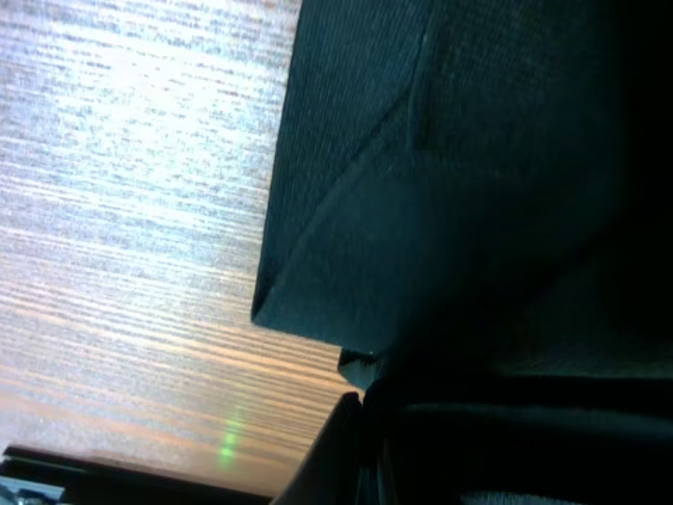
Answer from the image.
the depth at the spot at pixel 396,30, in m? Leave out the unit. 0.070
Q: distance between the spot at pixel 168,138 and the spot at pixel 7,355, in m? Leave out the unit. 0.171
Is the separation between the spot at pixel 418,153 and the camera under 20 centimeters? Yes
